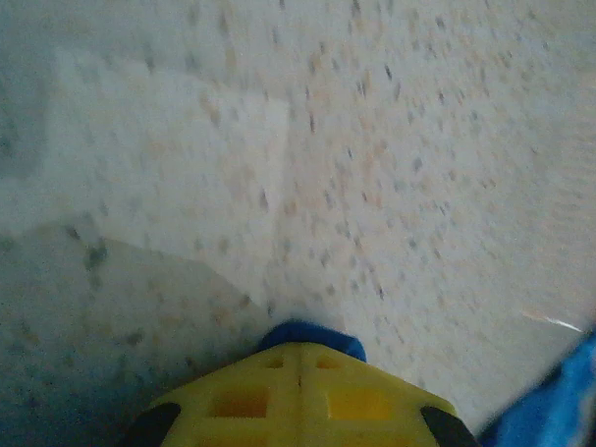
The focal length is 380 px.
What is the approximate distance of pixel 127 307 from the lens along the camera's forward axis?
0.07 metres

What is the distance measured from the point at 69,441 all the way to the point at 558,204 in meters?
0.26

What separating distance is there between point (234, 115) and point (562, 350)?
0.38 metres

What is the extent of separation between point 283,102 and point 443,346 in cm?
12.8

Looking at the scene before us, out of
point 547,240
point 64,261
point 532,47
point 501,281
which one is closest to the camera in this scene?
point 64,261

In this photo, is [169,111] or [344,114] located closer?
[169,111]

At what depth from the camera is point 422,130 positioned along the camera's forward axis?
0.12 metres

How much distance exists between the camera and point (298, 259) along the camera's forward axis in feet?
0.30

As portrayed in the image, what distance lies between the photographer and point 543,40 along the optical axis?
0.527 ft

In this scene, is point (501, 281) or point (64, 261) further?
point (501, 281)

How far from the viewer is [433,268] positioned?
13.8cm

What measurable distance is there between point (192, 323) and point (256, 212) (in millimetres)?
26

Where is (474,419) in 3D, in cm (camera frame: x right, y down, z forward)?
(9.8, 10.9, 21.2)

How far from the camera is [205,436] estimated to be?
5.8 cm

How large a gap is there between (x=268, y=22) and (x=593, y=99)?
243 mm

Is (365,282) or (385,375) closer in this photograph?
(385,375)

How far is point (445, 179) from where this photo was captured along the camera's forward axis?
0.13 m

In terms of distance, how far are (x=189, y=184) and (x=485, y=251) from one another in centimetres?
14.4

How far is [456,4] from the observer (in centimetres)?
11.2

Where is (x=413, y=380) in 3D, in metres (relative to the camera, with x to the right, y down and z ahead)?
(0.045, 0.061, 0.148)

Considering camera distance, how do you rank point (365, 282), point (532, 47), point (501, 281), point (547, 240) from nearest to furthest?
point (365, 282)
point (532, 47)
point (501, 281)
point (547, 240)

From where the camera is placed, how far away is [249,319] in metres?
0.09

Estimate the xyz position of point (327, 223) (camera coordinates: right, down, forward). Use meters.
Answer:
(0.007, 0.000, 0.095)
